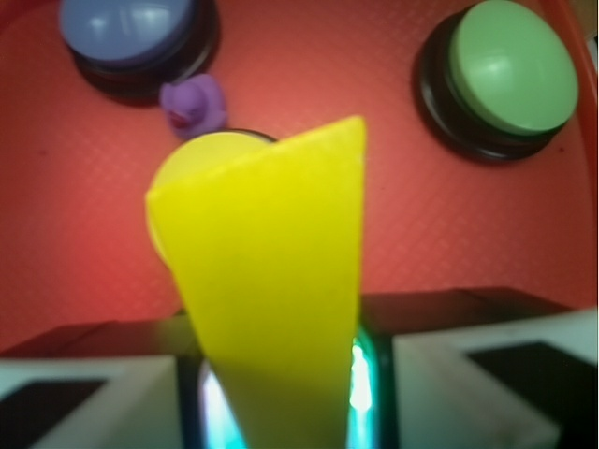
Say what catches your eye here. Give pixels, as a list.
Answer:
- yellow wedge [271,291]

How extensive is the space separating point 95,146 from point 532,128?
22.8cm

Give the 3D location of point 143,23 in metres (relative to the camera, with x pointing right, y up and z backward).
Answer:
(-0.068, 0.099, -0.140)

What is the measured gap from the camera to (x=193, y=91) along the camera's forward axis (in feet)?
0.486

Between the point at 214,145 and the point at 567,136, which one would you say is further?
the point at 567,136

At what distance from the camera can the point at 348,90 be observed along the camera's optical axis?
0.170m

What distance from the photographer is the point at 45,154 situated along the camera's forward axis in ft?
0.565

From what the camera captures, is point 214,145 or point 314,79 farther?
point 314,79

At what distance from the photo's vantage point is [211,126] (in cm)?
15.9

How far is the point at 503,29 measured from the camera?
13.4cm

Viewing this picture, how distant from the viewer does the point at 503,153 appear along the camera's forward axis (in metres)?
0.155

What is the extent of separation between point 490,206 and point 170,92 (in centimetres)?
18.1

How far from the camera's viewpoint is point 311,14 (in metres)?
0.173

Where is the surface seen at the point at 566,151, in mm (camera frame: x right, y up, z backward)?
(167, 46, -167)

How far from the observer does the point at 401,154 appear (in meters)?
0.168

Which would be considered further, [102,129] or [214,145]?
[102,129]

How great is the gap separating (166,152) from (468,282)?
18.2 centimetres

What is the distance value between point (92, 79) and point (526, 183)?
249 mm
